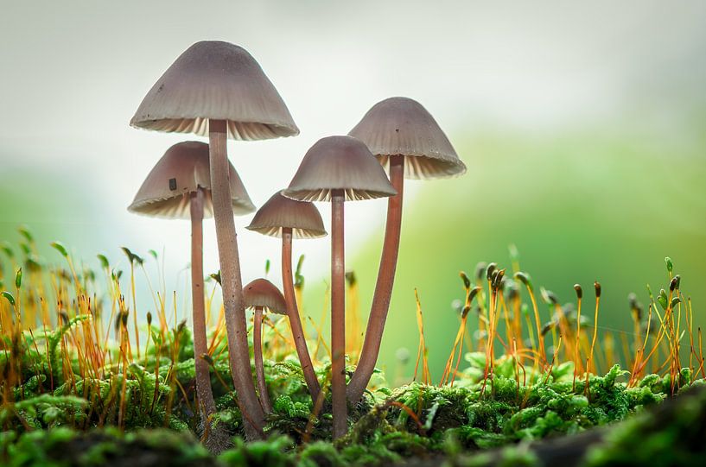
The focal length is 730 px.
- Check whether the mushroom cluster measures more than 14 cm from side to side.
= No.
- Give me the depth of the mushroom cluster. Answer in cm. Leave out the unit.
= 12.6
- Longest side of the mushroom at [220, 113] — how long in cm? Leave out the unit.
= 6.3
- the curved mushroom stem at [232, 280] how wide
Answer in cm. Leave out the unit.
= 0.3
